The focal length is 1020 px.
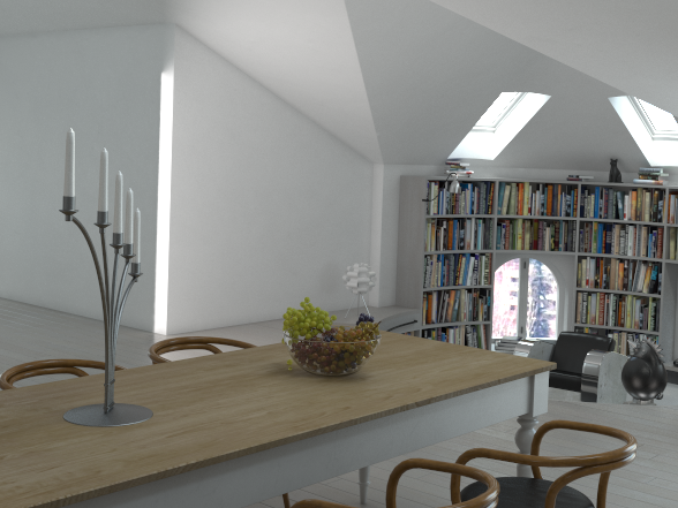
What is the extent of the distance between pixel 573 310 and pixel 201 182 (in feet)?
14.8

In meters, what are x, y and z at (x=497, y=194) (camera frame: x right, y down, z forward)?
(1.70, -0.64, 10.89)

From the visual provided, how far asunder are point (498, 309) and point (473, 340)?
16.7 metres

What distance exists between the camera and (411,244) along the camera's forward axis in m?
10.6

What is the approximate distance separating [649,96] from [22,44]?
6127 mm

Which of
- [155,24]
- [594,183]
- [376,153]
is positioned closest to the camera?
[155,24]

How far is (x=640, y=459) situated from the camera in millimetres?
5582

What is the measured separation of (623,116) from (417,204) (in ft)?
7.46

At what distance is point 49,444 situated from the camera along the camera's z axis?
288 cm

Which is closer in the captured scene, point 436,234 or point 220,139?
point 220,139

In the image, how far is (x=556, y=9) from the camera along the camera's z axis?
6.22 m

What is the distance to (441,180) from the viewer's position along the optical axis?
10.9m

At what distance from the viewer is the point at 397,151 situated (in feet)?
33.5

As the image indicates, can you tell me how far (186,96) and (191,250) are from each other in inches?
51.9

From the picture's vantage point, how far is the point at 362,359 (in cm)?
368

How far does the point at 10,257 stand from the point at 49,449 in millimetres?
7898

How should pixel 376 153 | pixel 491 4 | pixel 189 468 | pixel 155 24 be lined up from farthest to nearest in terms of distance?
1. pixel 376 153
2. pixel 155 24
3. pixel 491 4
4. pixel 189 468

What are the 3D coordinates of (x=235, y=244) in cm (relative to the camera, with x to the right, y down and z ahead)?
(-92, -9, 920)

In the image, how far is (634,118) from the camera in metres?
10.4

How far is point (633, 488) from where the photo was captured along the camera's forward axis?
509 centimetres

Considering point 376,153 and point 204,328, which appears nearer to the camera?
point 204,328

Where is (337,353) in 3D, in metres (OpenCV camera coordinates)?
(0.00, 0.35, 3.62)

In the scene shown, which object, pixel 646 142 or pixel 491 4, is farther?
pixel 646 142
